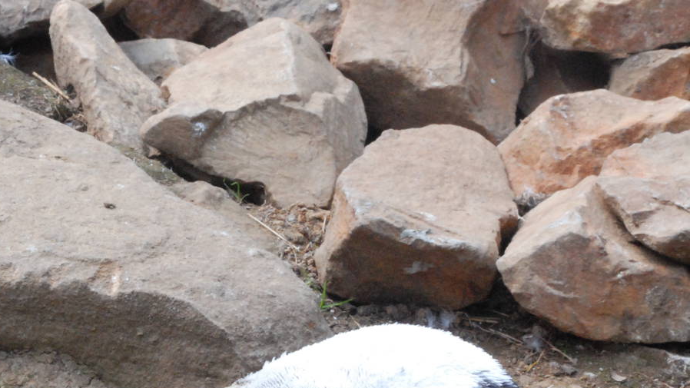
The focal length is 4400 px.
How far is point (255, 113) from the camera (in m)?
3.040
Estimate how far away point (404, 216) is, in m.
2.908
